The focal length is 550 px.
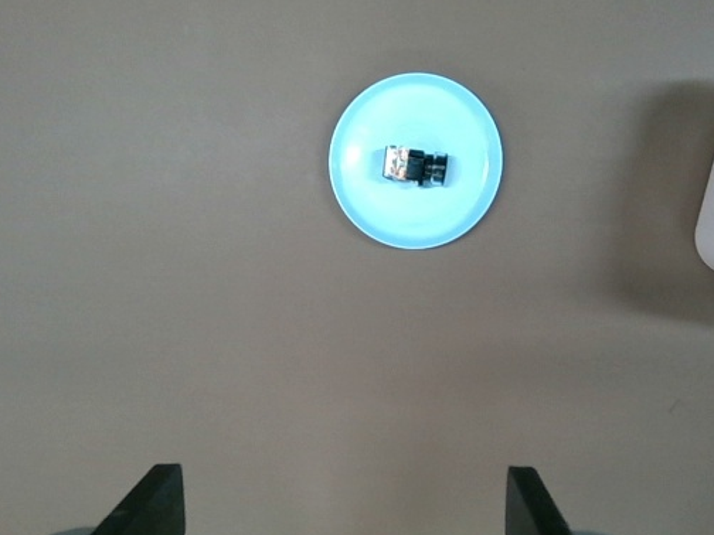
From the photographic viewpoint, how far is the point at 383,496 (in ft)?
2.18

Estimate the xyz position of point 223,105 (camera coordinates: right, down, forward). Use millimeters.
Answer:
(-148, -179, 621)

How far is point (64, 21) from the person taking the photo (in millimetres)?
625

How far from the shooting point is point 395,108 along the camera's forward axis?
597mm

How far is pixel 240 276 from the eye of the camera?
0.64 meters

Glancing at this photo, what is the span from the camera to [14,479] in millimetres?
704

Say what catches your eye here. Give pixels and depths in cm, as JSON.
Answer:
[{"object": "switch", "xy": [414, 164], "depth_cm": 57.8}, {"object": "plate", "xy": [354, 204], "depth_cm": 61.2}]

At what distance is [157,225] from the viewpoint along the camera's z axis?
0.65 m

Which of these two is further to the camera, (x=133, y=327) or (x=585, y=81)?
(x=133, y=327)

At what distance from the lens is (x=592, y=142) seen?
59.1cm

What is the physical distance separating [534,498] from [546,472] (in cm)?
58.1

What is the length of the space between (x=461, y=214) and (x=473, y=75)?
0.15 m

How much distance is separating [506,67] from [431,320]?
0.29 metres

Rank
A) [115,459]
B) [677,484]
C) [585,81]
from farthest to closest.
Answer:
[115,459] > [677,484] > [585,81]

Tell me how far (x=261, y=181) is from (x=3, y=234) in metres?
0.32

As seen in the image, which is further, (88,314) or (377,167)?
(88,314)

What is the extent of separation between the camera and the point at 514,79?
1.937 ft

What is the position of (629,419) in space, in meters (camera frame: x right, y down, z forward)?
(0.322, 0.180, 0.625)
